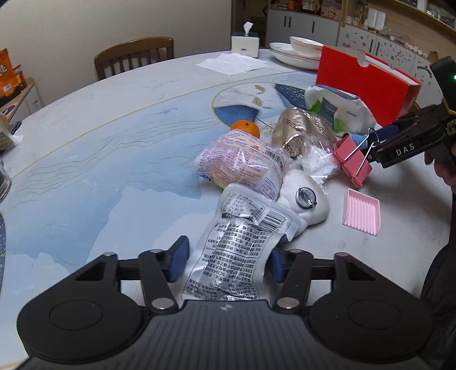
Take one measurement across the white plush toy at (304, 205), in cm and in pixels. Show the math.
Physical size ≈ 5.2 cm
Edge pixels: (287, 172), (314, 224)
Size in pixels = √((314 − 287)² + (224 − 172)²) = 59 px
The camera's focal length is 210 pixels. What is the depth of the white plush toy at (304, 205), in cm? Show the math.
Distance from the camera = focal length × physical size / size in pixels = 210 × 5.2 / 59 = 18.5 cm
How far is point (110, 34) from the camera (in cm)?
79.8
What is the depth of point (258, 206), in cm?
15.1
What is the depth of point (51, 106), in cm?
40.1
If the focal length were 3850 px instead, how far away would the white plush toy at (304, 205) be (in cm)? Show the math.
Distance from the camera = focal length × physical size / size in pixels = 3850 × 5.2 / 59 = 339.3 cm
